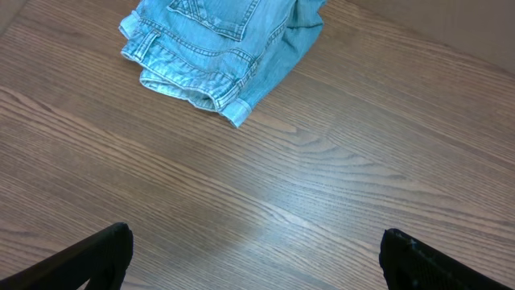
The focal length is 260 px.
need to line up on the denim, how much each way
6.3 centimeters to the left, 3.1 centimeters up

Measured only along the gripper's pointing direction, how far away from the fingertips is the denim?
33.3 centimeters

